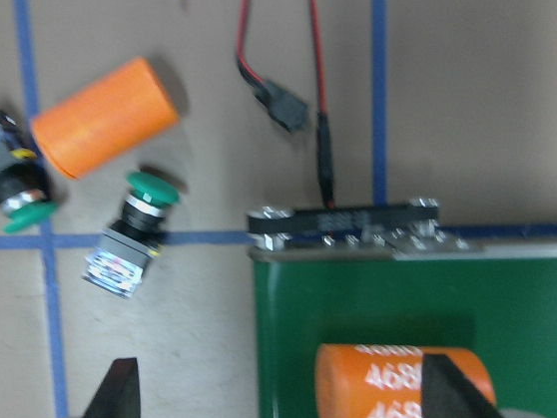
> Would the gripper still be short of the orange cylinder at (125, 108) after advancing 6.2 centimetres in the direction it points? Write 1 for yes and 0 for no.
1
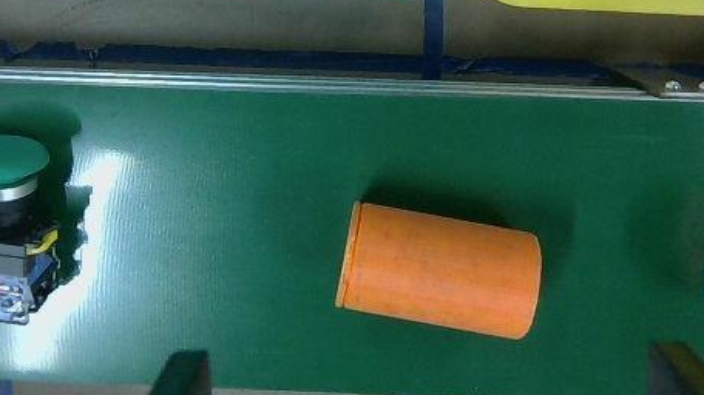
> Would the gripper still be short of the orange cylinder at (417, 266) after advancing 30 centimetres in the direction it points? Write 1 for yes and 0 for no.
0
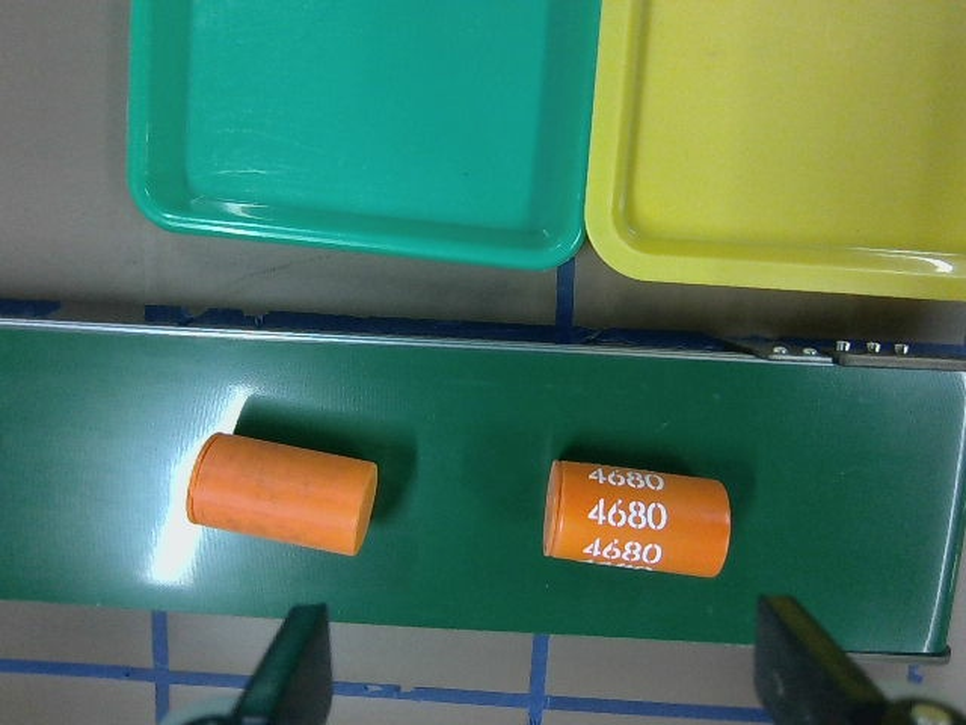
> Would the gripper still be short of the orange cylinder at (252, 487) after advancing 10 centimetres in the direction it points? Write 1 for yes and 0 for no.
1
